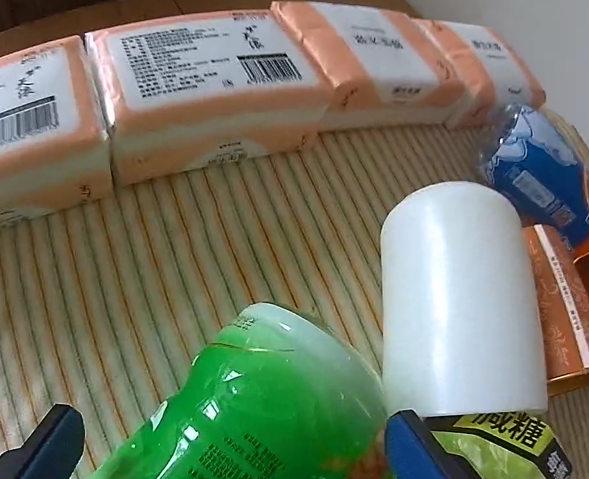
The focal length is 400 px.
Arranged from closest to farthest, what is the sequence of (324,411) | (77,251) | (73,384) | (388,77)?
(324,411) → (73,384) → (77,251) → (388,77)

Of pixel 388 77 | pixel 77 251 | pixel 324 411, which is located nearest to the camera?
pixel 324 411

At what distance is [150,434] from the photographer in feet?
0.331

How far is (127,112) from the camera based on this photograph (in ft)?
0.495

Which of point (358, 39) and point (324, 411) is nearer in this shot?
point (324, 411)

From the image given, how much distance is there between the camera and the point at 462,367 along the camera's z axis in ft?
0.410

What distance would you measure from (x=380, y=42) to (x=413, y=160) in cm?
7.8

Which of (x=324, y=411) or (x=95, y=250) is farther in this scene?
(x=95, y=250)

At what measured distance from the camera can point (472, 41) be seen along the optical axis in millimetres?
266

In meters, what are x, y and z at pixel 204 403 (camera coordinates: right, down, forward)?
(-0.024, 0.046, 0.103)

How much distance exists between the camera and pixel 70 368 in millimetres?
140

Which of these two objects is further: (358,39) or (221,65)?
(358,39)

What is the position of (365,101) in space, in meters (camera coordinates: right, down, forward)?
(0.042, -0.078, 0.214)

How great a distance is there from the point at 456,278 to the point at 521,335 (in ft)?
0.110

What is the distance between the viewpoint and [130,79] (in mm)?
159

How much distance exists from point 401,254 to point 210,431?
0.105m

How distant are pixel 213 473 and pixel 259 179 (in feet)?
0.486

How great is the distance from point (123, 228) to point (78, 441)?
0.352ft

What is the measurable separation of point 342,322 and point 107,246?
4.55 inches

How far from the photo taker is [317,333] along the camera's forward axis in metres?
0.114

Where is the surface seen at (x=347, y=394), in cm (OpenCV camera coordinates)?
(1.6, 4.4, 10.8)

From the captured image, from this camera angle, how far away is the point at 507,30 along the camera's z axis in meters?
0.814

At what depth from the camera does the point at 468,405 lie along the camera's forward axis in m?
0.117
